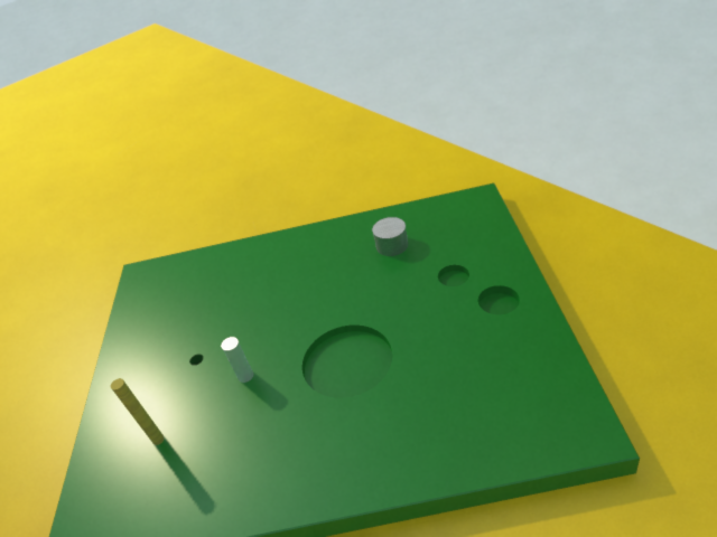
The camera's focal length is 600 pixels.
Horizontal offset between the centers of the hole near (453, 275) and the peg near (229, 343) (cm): 10.9 cm
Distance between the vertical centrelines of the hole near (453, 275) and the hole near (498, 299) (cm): 2.7 cm
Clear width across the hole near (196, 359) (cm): 0.7 cm
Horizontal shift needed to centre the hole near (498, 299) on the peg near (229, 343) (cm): 12.0 cm
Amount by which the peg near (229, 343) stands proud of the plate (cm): 2.2 cm
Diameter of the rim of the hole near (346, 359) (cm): 4.1 cm
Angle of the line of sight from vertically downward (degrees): 49°
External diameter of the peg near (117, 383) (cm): 0.5 cm
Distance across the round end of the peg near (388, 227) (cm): 1.7 cm
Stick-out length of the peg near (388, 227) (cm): 1.2 cm
